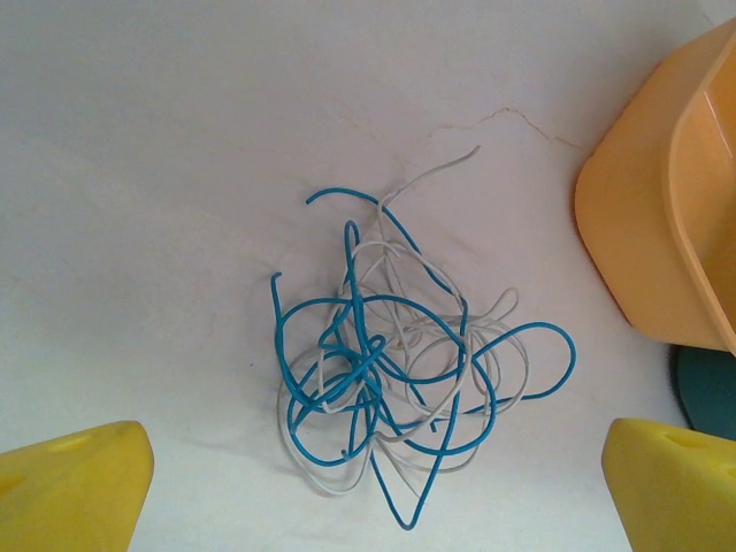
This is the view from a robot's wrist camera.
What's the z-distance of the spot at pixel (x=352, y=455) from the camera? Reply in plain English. The spot at pixel (x=352, y=455) has a depth from the camera of 178 mm.
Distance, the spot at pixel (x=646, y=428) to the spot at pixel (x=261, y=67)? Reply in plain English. The actual distance between the spot at pixel (x=646, y=428) and the spot at pixel (x=261, y=67) is close to 178 mm.
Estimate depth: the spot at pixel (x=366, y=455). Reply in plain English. From the lens, the spot at pixel (x=366, y=455) is about 194 mm away.
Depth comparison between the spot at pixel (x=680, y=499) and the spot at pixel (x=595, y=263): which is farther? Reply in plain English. Of the spot at pixel (x=680, y=499) and the spot at pixel (x=595, y=263), the one sitting further away is the spot at pixel (x=595, y=263).
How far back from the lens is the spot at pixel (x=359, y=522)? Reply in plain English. The distance between the lens and the spot at pixel (x=359, y=522) is 193 mm.
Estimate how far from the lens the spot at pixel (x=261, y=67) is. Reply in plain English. Measured from the camera, the spot at pixel (x=261, y=67) is 183 mm away.
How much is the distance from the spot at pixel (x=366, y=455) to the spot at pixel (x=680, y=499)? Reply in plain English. The spot at pixel (x=366, y=455) and the spot at pixel (x=680, y=499) are 139 mm apart.
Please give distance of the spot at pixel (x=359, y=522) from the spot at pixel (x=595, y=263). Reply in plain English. Taking depth into account, the spot at pixel (x=359, y=522) and the spot at pixel (x=595, y=263) are 209 mm apart.
